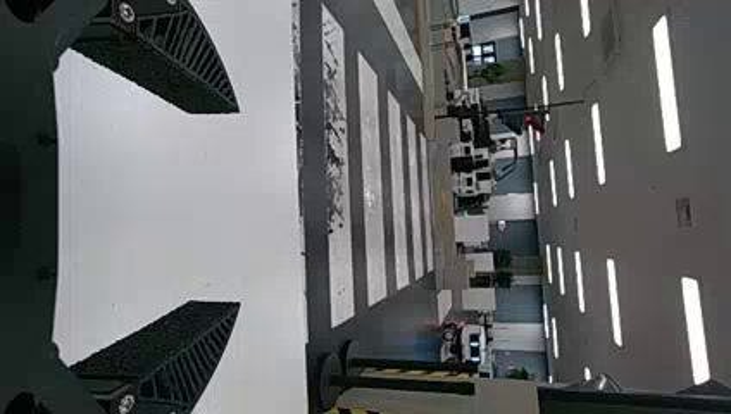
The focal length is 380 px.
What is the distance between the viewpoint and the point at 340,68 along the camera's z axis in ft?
9.533

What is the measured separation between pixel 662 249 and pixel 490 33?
11451mm

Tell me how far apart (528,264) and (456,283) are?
25.102 feet

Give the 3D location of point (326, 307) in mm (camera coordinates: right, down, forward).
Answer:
(-286, 658, 2401)

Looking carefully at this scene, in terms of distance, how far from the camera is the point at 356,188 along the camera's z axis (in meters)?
3.057

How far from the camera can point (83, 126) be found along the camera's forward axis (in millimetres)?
309

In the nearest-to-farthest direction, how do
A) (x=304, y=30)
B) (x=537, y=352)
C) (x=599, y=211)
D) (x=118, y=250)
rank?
(x=118, y=250)
(x=304, y=30)
(x=599, y=211)
(x=537, y=352)

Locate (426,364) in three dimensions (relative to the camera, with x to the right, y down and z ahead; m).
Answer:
(0.371, 1.070, 2.505)

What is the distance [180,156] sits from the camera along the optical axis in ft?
1.317

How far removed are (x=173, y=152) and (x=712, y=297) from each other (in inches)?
158.84

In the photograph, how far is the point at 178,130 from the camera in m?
0.403

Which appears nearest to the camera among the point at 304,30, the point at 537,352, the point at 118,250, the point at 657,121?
the point at 118,250

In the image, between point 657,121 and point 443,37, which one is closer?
point 657,121

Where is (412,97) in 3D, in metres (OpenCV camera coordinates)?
(0.629, -1.638, 5.676)

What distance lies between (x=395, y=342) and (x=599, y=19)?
17.667ft

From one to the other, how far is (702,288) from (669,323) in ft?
2.744

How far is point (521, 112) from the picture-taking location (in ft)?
20.395

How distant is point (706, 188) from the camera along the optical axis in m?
3.001

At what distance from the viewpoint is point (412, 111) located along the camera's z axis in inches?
220.27

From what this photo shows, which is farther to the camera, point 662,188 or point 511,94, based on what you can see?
point 511,94

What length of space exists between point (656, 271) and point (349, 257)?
3.516m

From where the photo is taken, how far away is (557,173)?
30.904 ft

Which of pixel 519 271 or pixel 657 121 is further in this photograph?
pixel 519 271
